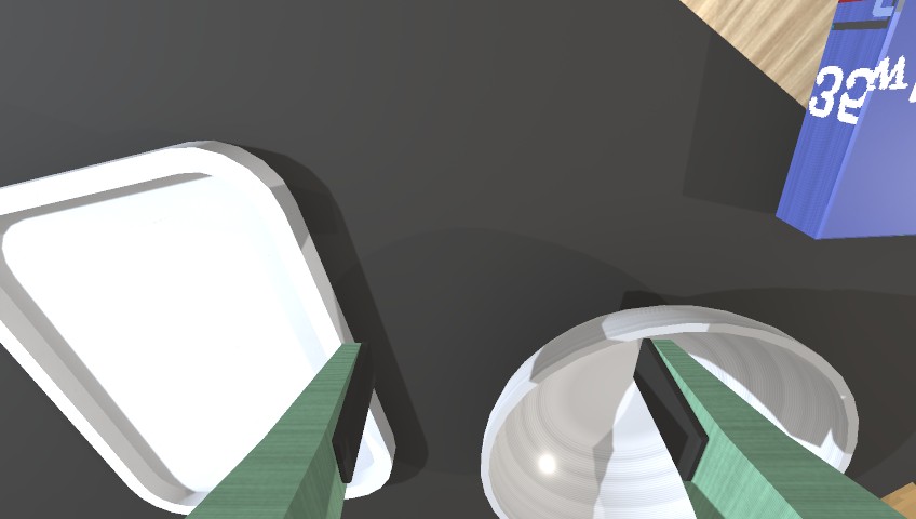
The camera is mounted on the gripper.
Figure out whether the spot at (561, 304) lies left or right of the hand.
Right for the spot at (561, 304).
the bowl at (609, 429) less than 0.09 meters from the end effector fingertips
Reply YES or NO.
NO
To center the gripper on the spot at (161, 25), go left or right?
Pretty sure it's left.
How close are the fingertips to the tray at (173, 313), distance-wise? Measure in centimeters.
Approximately 14.1 centimeters.
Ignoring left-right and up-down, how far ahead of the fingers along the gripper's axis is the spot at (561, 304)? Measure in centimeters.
5.4 centimeters along the approach axis.
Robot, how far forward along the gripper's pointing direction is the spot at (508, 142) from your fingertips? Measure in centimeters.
I'd say 5.7 centimeters.
